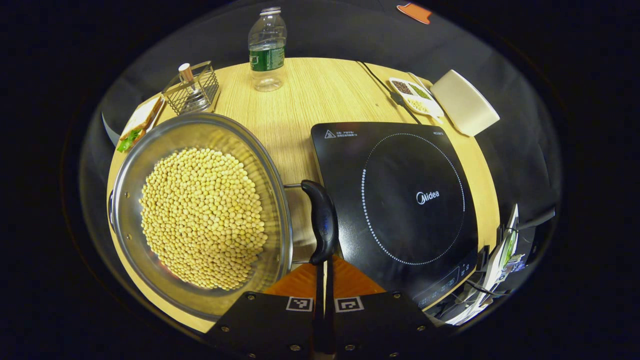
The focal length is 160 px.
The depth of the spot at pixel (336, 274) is 9.6 cm.
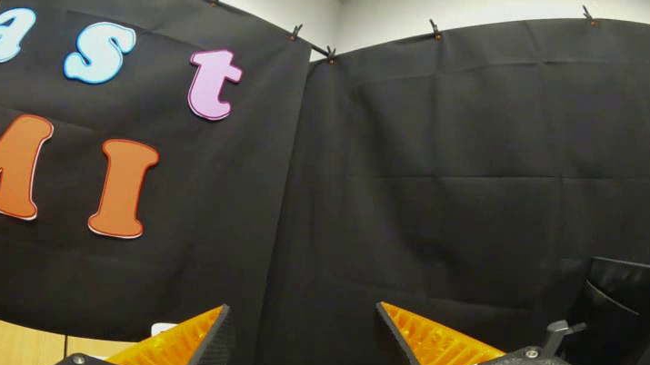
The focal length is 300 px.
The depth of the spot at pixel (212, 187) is 87.7 cm.
